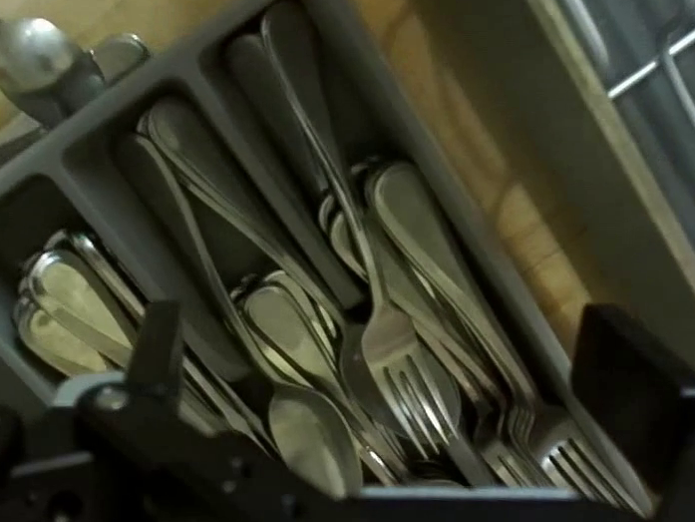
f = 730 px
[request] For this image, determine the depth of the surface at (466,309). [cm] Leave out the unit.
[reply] 32.3
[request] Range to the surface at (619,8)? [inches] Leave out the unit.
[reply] 11.1
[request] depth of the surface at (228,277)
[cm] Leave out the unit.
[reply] 32.3
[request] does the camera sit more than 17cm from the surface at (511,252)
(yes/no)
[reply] Yes
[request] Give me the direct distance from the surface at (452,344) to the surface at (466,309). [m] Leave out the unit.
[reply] 0.020
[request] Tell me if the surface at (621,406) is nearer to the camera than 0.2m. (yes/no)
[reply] Yes
